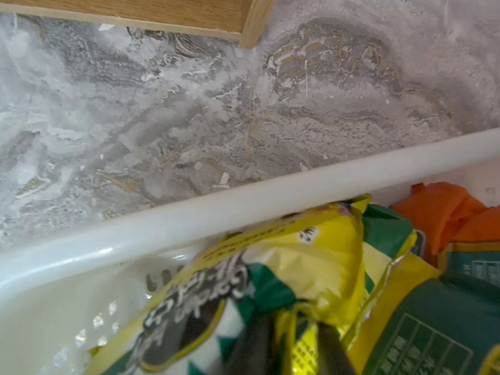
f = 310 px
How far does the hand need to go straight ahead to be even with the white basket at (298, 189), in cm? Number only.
4.2

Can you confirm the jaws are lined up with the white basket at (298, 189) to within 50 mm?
Yes.

